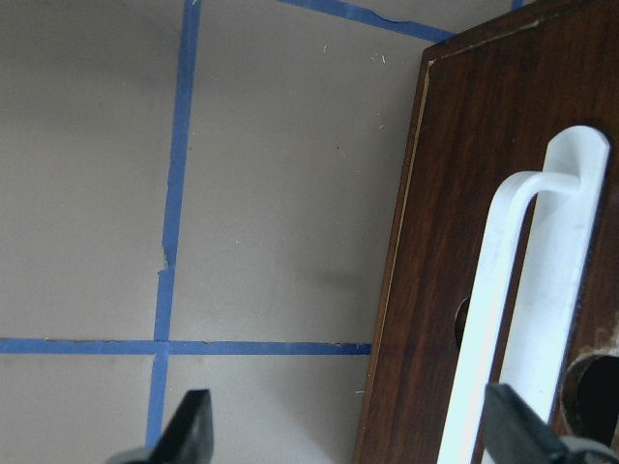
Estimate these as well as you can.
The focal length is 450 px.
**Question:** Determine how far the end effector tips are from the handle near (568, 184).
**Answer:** 0.12 meters

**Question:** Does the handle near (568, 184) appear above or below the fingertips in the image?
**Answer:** above

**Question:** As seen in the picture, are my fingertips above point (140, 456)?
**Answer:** yes

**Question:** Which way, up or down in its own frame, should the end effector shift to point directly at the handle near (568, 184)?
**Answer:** up

